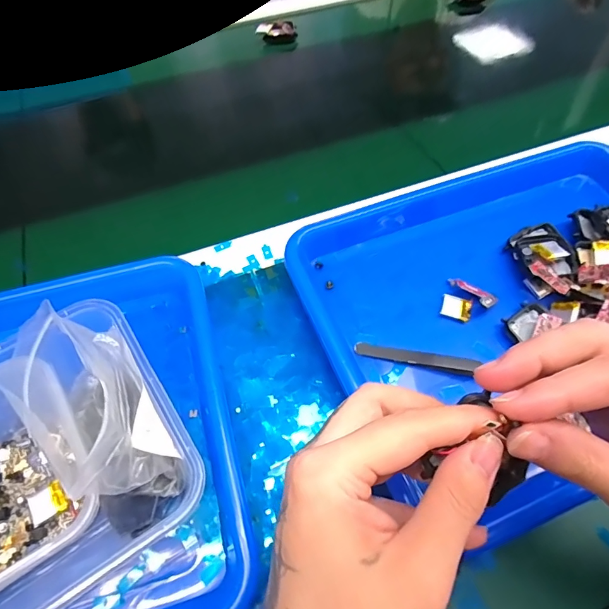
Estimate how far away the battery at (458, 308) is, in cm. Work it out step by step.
Edges: (441, 304), (470, 313)
True span ≈ 2.4 cm
Span in pixels = √((470 − 441)² + (313 − 304)²) = 30 px
Focal length ≈ 410 px
Distance = focal length × true span ÷ span in pixels = 410 × 2.4 ÷ 30 = 32.8 cm
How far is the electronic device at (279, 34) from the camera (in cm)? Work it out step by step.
Edges: (255, 34), (296, 30)
True span ≈ 5.8 cm
Span in pixels = √((296 − 255)² + (34 − 30)²) = 41 px
Distance = focal length × true span ÷ span in pixels = 410 × 5.8 ÷ 41 = 58.0 cm
